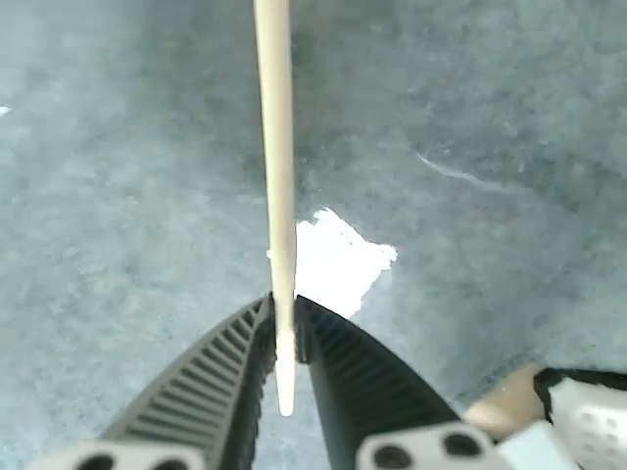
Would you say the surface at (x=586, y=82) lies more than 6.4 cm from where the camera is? yes
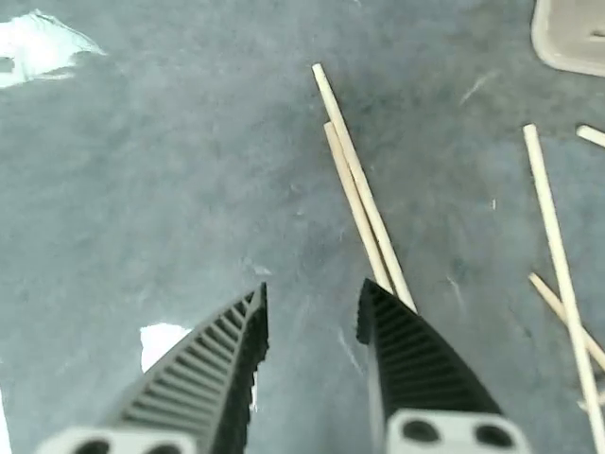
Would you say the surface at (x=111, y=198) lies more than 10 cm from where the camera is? yes
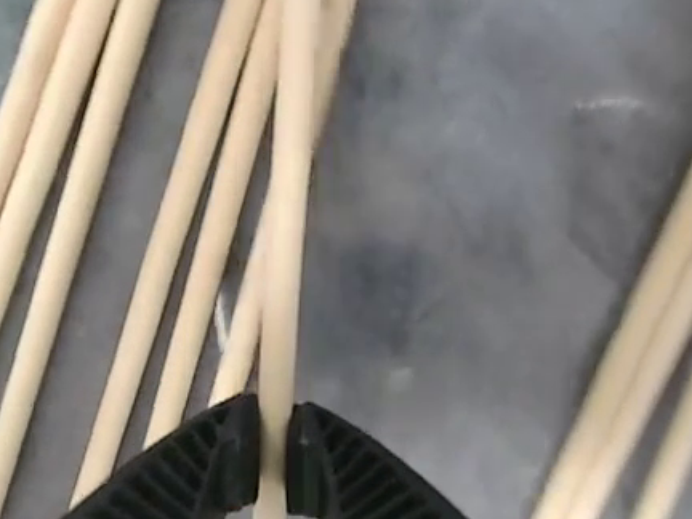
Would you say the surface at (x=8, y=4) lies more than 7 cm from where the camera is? yes
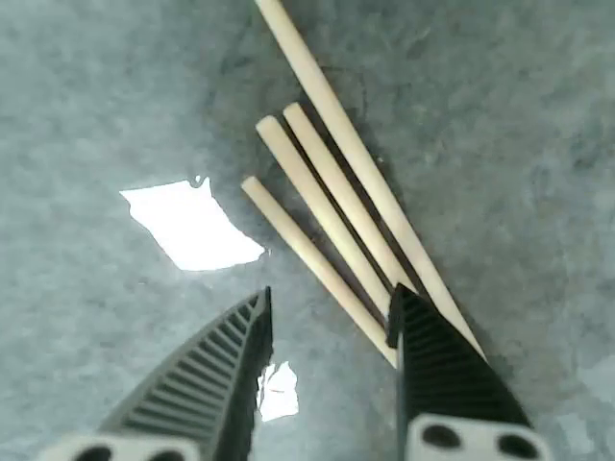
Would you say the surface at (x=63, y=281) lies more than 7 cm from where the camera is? yes
